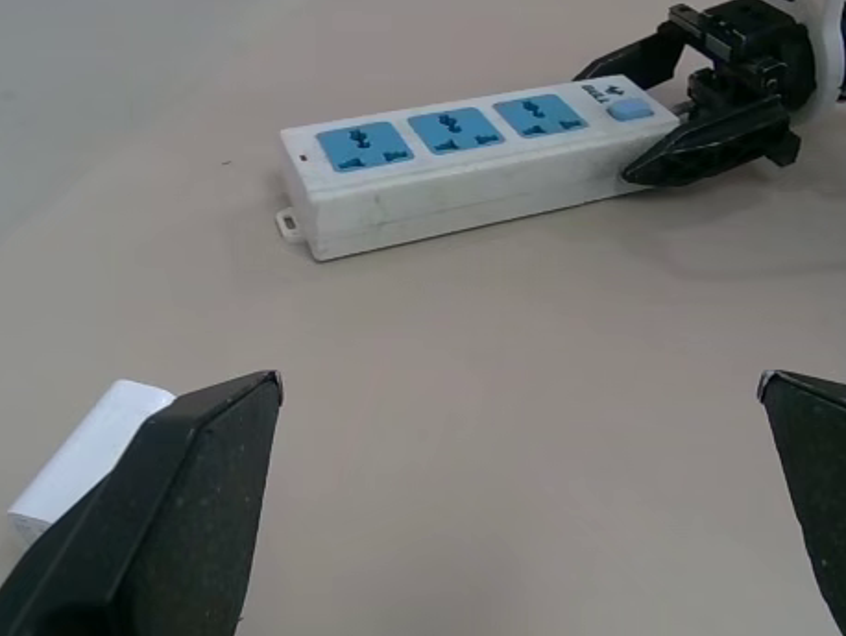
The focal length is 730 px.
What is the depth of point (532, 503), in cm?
21.6
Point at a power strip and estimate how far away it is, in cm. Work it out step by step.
Location: (470, 167)
Endpoints: (290, 197), (663, 135)
Span in the image = √((663 − 290)² + (197 − 135)²) = 378 px
True span ≈ 16.5 cm
Depth = focal length × true span ÷ span in the image = 730 × 16.5 ÷ 378 = 31.9 cm
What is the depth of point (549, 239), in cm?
31.8
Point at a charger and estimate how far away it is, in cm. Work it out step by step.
Location: (80, 461)
Endpoints: (20, 532), (148, 385)
Span in the image = √((148 − 20)² + (532 − 385)²) = 195 px
True span ≈ 4.9 cm
Depth = focal length × true span ÷ span in the image = 730 × 4.9 ÷ 195 = 18.3 cm
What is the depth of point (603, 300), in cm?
28.9
